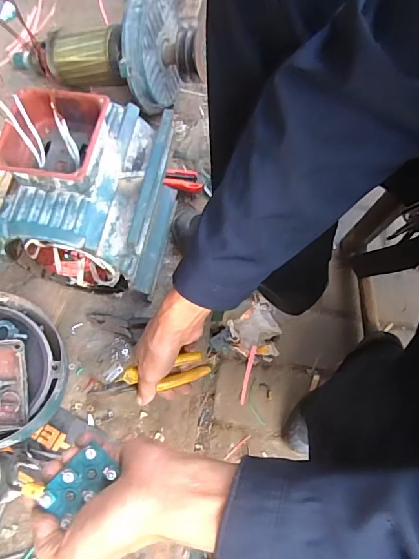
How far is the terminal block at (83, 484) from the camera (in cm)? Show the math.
Edges: (45, 513), (109, 453)
Real size ≈ 6.5 cm
Size in the image = √((109 − 45)² + (513 − 453)²) = 88 px
Focal length ≈ 420 px
Distance = focal length × real size ÷ size in the image = 420 × 6.5 ÷ 88 = 31.0 cm
